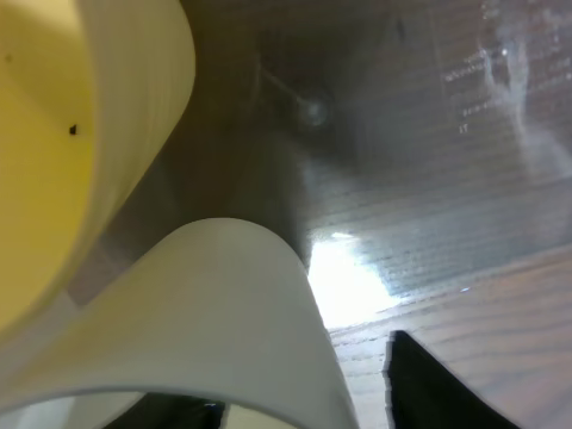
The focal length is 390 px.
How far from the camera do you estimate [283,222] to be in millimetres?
137

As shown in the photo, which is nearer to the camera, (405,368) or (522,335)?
(405,368)

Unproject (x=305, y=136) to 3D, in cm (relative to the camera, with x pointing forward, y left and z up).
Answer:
(12.6, -0.6, 2.5)

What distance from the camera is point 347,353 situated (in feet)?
0.52

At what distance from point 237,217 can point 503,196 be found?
93 millimetres

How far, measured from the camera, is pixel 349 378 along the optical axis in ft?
0.53

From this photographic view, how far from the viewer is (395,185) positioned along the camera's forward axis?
5.18 inches

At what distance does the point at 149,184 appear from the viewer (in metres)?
0.13

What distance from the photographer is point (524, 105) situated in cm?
12.1

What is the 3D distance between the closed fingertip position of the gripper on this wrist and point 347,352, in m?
0.07

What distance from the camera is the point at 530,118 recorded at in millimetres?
123

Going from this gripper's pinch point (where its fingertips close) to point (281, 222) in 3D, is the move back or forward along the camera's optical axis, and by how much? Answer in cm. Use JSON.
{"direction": "forward", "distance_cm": 4.2}

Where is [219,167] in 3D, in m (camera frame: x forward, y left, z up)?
(0.130, 0.022, 0.015)

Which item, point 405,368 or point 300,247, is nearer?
point 405,368

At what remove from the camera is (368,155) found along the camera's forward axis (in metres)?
0.13

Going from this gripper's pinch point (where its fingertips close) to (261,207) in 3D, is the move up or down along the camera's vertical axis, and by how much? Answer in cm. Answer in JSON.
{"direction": "up", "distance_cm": 3.7}

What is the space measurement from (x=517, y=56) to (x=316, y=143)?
6.7 centimetres

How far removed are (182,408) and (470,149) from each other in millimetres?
113

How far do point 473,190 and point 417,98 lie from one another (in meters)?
0.04

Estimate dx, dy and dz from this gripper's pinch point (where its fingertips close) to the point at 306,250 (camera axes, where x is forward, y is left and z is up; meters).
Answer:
(0.046, -0.005, 0.022)

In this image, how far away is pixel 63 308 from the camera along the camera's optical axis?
150mm

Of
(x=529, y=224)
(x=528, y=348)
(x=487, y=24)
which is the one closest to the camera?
(x=487, y=24)

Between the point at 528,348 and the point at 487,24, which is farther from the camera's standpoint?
the point at 528,348

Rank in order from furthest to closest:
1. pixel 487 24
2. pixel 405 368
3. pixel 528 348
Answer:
pixel 528 348
pixel 487 24
pixel 405 368

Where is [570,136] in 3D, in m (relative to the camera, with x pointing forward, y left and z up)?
(0.125, -0.094, 0.026)
